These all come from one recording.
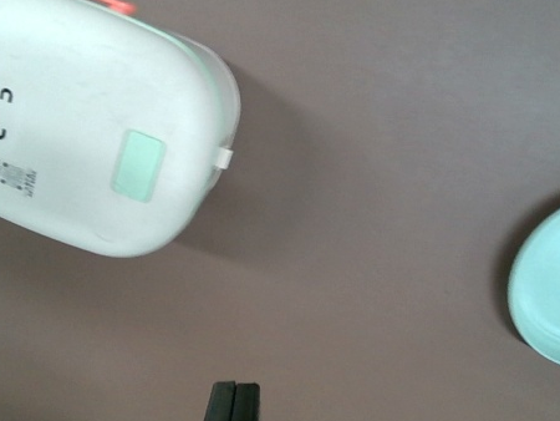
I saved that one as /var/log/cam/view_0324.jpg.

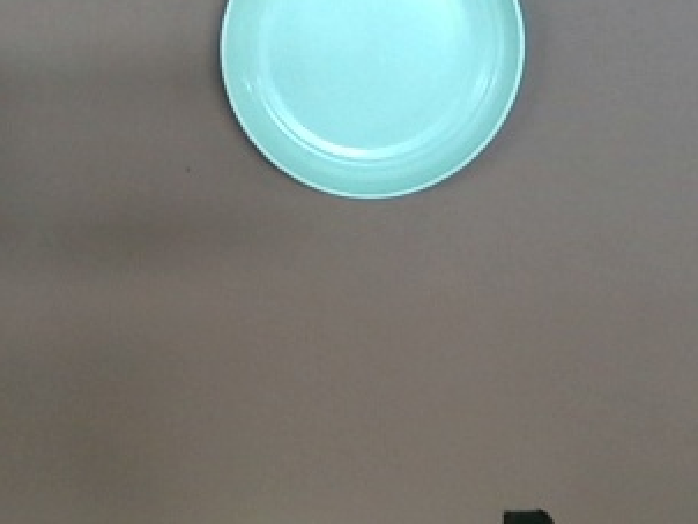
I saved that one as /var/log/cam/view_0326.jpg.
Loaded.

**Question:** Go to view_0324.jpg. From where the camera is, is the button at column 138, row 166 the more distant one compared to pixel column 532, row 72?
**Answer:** No.

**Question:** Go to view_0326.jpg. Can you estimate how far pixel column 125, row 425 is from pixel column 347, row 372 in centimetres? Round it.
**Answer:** Roughly 18cm.

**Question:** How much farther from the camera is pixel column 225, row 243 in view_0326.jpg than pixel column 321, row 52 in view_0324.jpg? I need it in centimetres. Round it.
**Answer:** 18cm.

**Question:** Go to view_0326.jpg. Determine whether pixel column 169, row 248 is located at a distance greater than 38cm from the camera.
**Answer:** Yes.

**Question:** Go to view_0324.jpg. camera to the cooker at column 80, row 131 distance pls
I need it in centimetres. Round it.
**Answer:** Roughly 31cm.

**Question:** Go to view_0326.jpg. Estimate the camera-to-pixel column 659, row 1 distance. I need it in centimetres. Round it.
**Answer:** Roughly 59cm.

